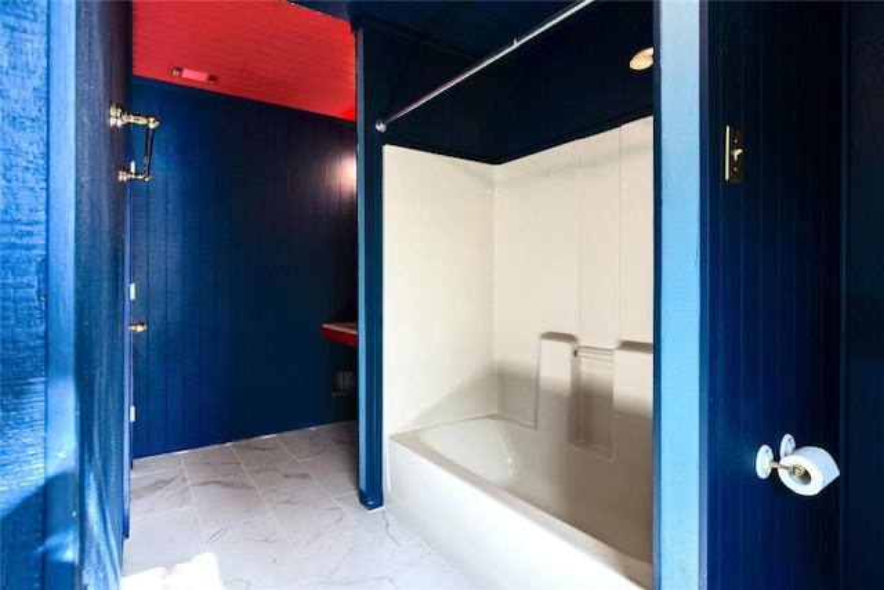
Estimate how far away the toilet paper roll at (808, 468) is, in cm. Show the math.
Edges: (785, 486), (831, 455)
Actual span ≈ 13.6 cm
Span in the image = sqrt((831 - 785)^2 + (486 - 455)^2) = 55 px
Focal length ≈ 430 px
Depth = focal length * actual span / span in the image = 430 * 13.6 / 55 = 106.3 cm
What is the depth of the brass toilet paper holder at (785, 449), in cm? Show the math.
Edges: (755, 471), (806, 471)
Actual span ≈ 12.9 cm
Span in the image = 806 - 755 = 51 px
Depth = focal length * actual span / span in the image = 430 * 12.9 / 51 = 108.8 cm
